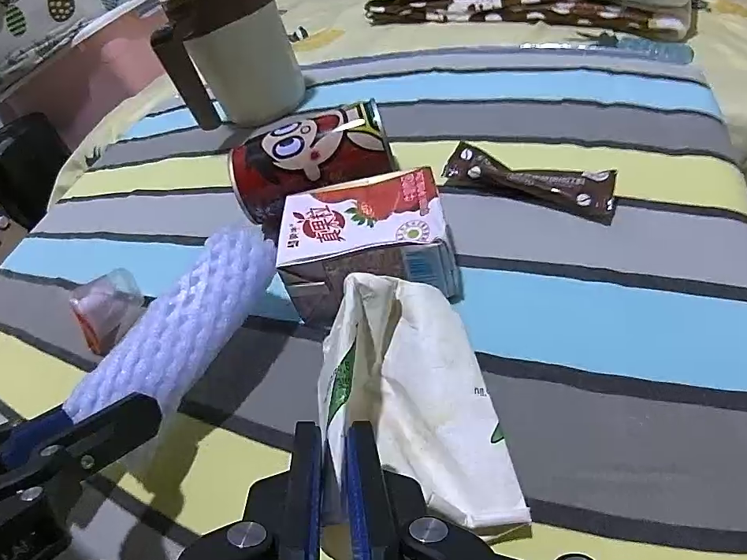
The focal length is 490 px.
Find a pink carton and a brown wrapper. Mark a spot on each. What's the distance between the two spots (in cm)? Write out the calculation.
Pink carton: pixel (382, 223), depth ≈ 19.7 cm
Brown wrapper: pixel (583, 194), depth ≈ 20.1 cm
Offset across the image ≈ 10.0 cm
Depth offset = 20.1 − 19.7 = 0.4 cm
Total distance = √(offset across the image² + depth offset²) = √(10.0² + 0.4²) = 10.0 cm
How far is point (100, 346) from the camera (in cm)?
25.2
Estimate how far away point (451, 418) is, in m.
0.140
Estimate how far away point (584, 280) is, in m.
0.182
